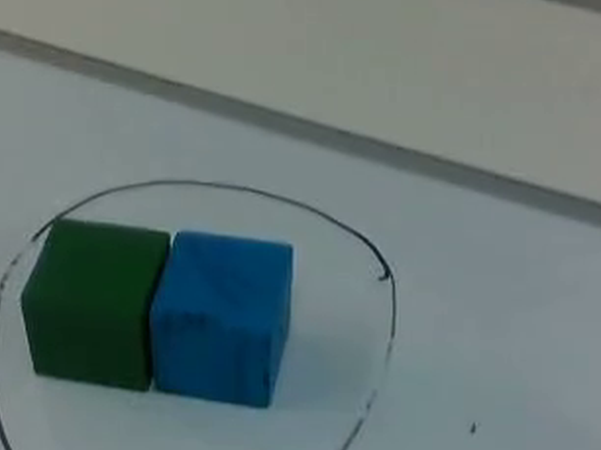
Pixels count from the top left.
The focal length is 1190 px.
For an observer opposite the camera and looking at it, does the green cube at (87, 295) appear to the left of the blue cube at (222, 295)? No.
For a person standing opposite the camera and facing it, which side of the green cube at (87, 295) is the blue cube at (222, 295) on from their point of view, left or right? Left.
